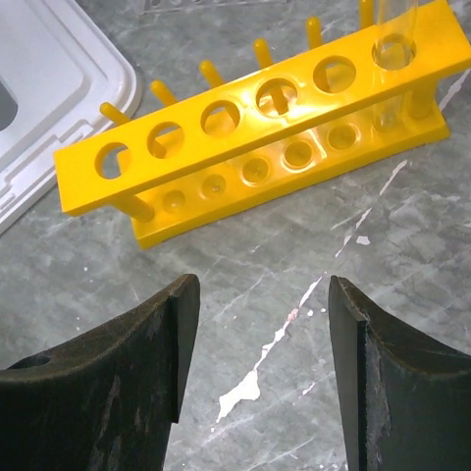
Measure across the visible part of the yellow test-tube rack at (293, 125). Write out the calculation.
True size ~ 22.7 cm
Opposite edges: (60, 195), (469, 44)
Apparent size = sqrt((469 - 60)**2 + (195 - 44)**2) = 436 px
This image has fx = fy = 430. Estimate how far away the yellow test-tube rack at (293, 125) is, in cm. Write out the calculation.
Depth = focal length * true size / apparent size = 430 * 22.7 / 436 = 22.4 cm
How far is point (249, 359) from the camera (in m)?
0.285
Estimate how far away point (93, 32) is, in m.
0.366
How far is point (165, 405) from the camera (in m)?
0.110
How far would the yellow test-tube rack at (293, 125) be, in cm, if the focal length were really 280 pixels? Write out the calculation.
Depth = focal length * true size / apparent size = 280 * 22.7 / 436 = 14.6 cm
